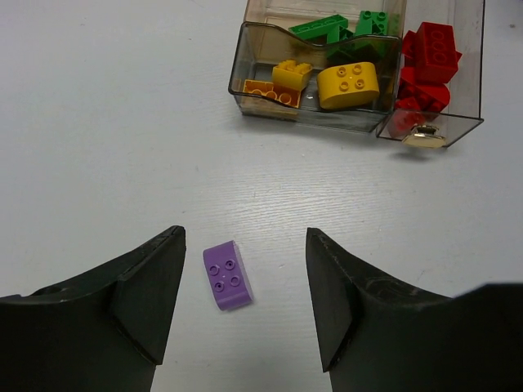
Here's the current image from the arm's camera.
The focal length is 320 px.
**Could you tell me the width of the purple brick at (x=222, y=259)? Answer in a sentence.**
I'd put it at 34 millimeters.

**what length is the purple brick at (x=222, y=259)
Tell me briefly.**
About 60 millimeters, I think.

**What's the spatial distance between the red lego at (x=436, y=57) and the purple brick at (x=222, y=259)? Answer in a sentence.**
That's roughly 292 millimeters.

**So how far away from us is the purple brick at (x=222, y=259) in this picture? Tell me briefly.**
Looks like 305 millimeters.

